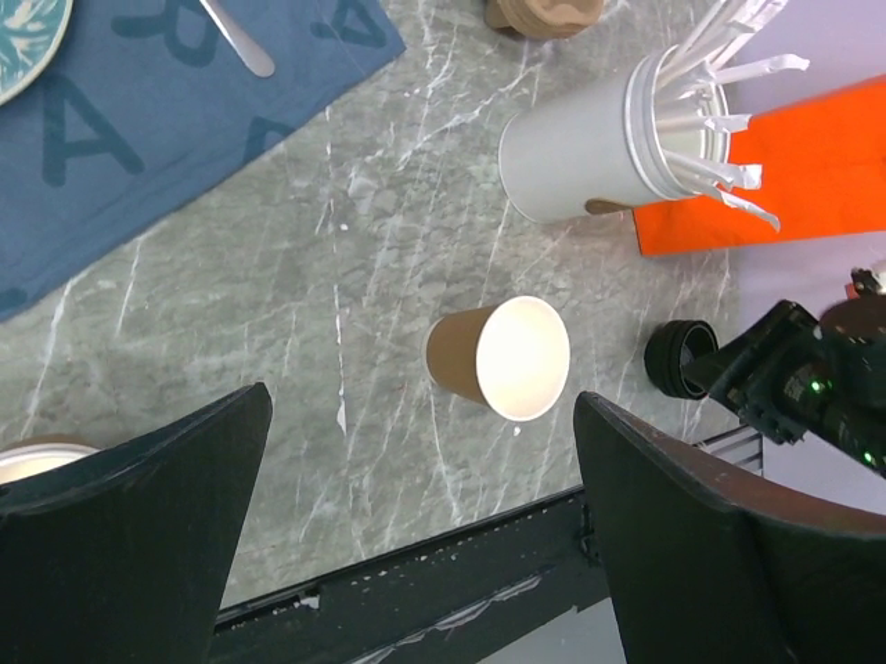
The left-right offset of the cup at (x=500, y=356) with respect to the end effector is 4.8 centimeters right.
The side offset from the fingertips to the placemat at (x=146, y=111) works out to 17.2 centimeters left.
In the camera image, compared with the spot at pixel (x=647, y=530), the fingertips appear higher.
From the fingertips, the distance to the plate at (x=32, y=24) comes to 29.2 centimeters.
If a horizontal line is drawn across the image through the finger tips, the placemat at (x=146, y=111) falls above it.
